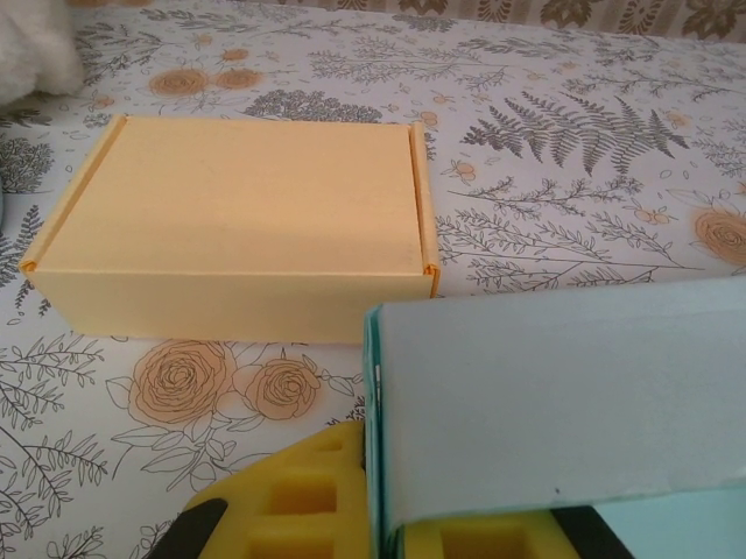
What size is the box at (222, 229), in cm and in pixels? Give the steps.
True size ~ 15.0 cm
Endpoints: (44, 224), (435, 235)
Size in the image = sqrt((435 - 44)**2 + (235 - 224)**2) = 391 px
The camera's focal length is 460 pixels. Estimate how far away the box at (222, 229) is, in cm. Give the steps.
Distance = focal length * true size / size in the image = 460 * 15.0 / 391 = 17.6 cm
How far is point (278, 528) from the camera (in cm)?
5.7
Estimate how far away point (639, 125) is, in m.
0.320
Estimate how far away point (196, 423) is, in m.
0.170
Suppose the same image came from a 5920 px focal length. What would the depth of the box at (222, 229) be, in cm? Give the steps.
Distance = focal length * true size / size in the image = 5920 * 15.0 / 391 = 227.1 cm
